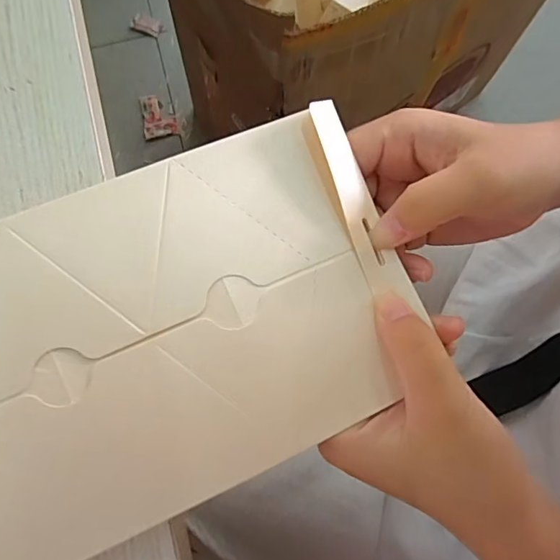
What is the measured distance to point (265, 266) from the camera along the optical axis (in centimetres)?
19.9

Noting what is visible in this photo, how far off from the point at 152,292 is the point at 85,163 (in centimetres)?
8.2

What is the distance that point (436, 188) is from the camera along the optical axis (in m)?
0.199

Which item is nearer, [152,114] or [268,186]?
[268,186]

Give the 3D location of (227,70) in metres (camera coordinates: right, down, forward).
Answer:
(-0.075, -0.283, 0.660)

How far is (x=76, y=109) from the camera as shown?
23.1 centimetres

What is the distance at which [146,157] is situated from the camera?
1.022 m

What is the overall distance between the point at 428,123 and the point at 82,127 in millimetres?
159

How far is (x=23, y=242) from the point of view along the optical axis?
179 mm

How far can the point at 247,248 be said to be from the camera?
200 mm

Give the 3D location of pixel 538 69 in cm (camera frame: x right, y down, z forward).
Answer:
(55.8, -46.0, 111.6)

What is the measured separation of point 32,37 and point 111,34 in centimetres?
94.1

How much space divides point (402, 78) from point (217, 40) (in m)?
0.251

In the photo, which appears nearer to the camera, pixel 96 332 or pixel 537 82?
pixel 96 332

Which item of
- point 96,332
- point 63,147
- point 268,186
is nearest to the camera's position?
point 96,332

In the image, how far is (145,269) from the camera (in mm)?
187

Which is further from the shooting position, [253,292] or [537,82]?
[537,82]

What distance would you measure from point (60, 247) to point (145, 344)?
49 mm

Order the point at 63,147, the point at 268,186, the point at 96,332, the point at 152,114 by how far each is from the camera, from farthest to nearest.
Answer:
the point at 152,114 → the point at 63,147 → the point at 268,186 → the point at 96,332

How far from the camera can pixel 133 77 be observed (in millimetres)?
1038

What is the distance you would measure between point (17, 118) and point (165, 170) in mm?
93

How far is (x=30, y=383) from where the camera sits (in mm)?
174

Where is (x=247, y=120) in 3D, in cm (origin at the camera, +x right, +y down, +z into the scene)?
(-5.2, -23.6, 72.3)
